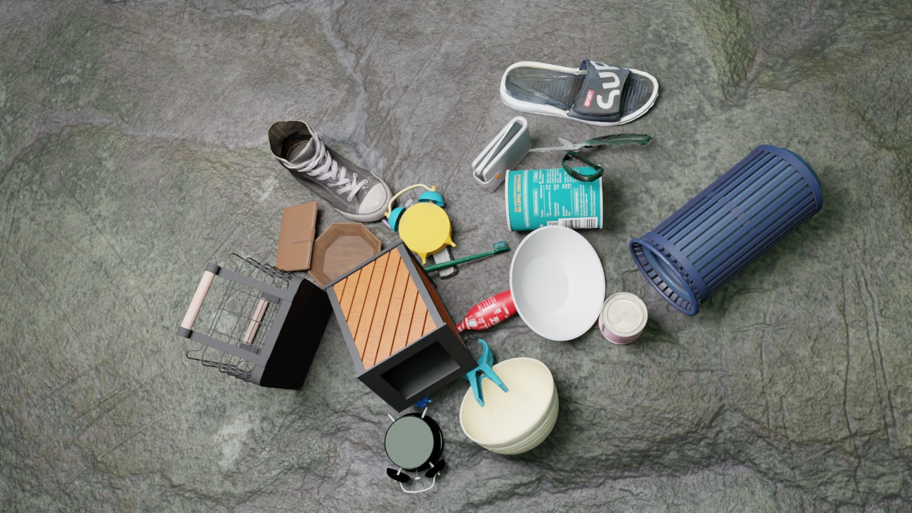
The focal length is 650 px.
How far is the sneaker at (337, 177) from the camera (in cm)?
111.0
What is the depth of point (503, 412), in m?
0.915
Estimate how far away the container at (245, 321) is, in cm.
100.0
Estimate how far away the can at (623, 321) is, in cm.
97.3
